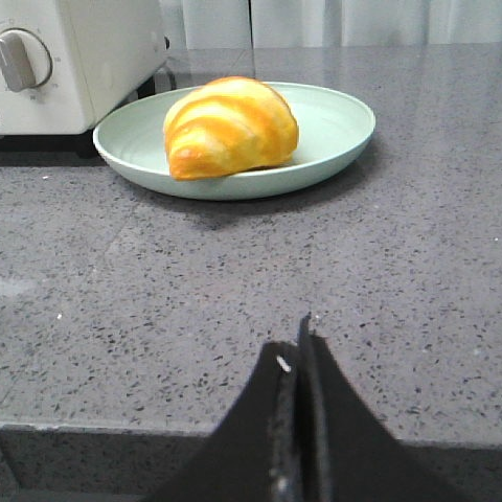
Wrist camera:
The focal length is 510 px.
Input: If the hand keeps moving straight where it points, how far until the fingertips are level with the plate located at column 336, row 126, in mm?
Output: It's 308 mm.
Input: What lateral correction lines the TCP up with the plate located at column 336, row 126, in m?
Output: Probably 0.034 m to the right.
